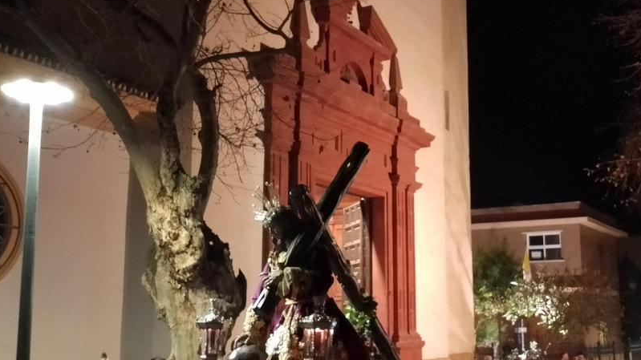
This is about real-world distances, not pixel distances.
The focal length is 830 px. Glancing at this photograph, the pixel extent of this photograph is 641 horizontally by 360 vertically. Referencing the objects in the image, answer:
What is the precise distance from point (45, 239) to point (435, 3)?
41.9 ft

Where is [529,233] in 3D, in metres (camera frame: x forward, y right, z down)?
(36.63, 9.33, 2.39)

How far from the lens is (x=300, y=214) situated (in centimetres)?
768

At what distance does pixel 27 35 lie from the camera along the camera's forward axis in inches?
430

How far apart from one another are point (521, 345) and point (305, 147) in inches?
631

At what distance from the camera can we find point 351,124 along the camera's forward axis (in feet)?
53.4

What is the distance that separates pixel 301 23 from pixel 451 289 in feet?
27.8

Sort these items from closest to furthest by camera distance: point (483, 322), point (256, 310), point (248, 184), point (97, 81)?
point (256, 310) → point (97, 81) → point (248, 184) → point (483, 322)

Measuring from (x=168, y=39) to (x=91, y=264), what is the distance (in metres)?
3.86

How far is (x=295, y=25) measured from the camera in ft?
47.6

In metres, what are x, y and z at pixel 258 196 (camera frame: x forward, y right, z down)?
(11.93, -0.89, 0.24)

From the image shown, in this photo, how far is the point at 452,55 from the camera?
21.6 meters

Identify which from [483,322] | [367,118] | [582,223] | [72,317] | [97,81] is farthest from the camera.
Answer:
[582,223]

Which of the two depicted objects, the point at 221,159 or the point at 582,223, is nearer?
the point at 221,159

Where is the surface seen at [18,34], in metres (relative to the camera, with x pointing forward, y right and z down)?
(10.80, -3.89, -1.87)

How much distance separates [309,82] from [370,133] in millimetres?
2551

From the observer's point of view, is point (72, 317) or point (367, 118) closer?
point (72, 317)

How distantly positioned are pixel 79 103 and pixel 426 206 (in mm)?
9815

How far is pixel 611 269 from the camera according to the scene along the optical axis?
42.7 meters

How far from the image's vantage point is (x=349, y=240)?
18.1 meters

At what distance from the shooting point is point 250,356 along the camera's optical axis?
7.28m

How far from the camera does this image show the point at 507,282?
31779 mm

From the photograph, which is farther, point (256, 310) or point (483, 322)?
point (483, 322)
